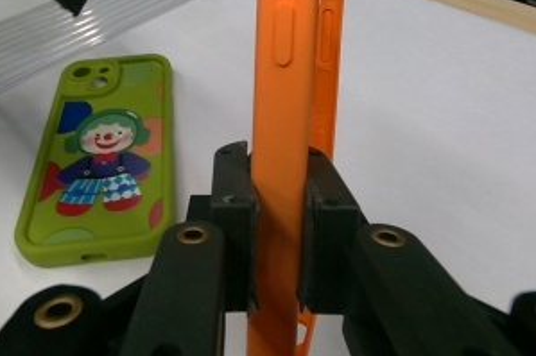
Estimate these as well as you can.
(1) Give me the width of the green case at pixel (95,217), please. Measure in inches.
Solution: 2.9
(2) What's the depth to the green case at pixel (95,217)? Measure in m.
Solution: 0.189
